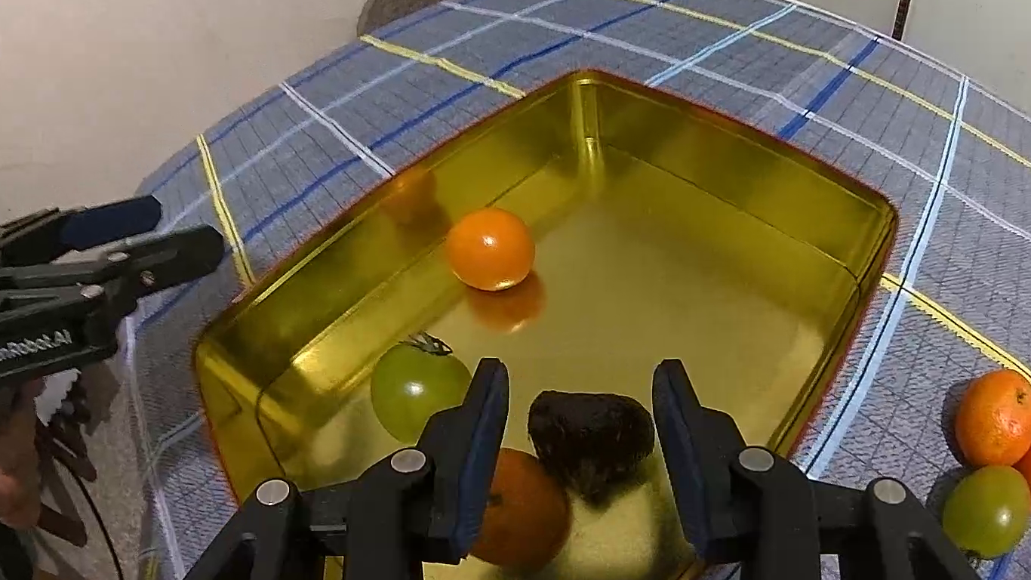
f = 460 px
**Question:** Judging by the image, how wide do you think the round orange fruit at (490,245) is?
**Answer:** 3.6 centimetres

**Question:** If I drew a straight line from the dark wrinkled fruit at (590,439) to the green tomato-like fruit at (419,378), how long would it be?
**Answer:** 6.0 centimetres

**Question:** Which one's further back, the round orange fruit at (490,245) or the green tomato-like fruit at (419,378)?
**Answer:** the round orange fruit

